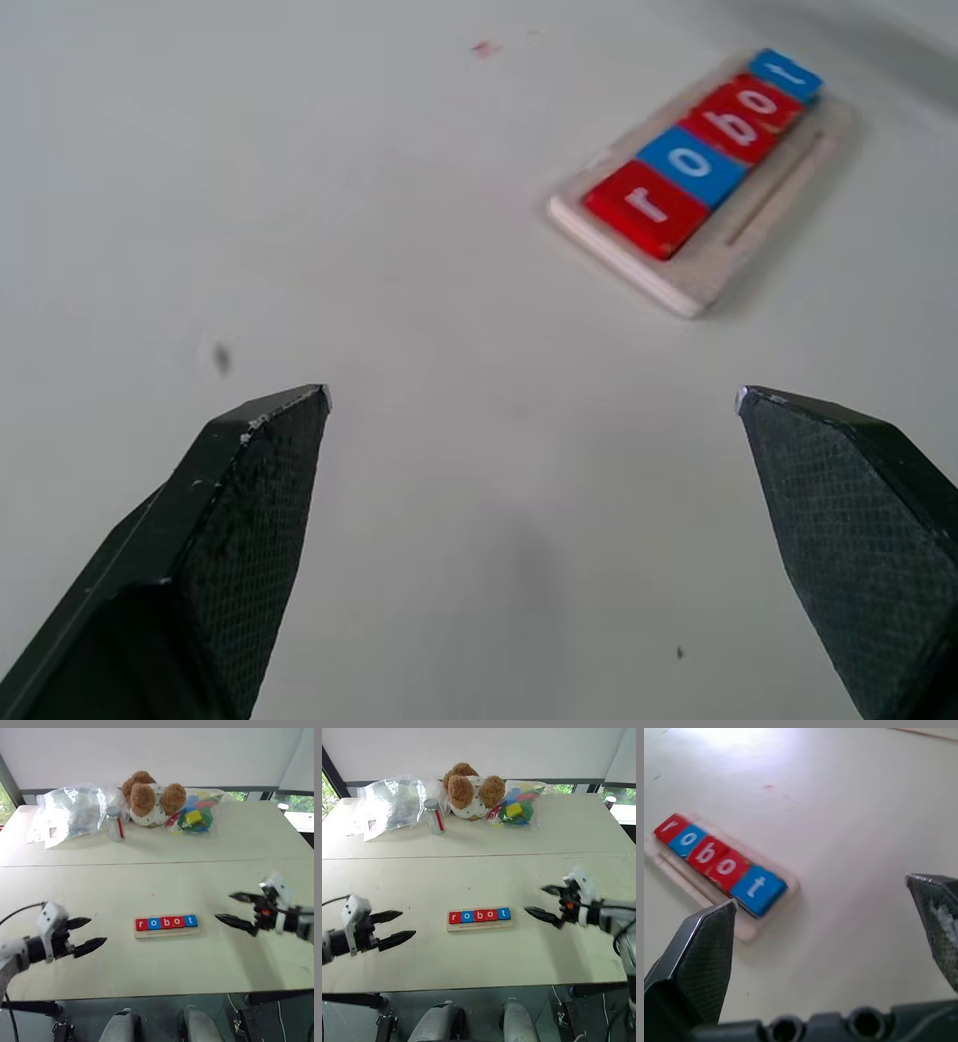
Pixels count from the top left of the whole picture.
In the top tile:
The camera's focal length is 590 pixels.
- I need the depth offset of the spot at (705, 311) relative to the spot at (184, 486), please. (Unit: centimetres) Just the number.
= 11.3
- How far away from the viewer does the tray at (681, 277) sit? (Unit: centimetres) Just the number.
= 18.0
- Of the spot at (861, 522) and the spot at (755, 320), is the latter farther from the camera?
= Yes
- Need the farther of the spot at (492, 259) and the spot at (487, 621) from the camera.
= spot at (492, 259)
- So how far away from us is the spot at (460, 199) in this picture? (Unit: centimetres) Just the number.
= 17.9
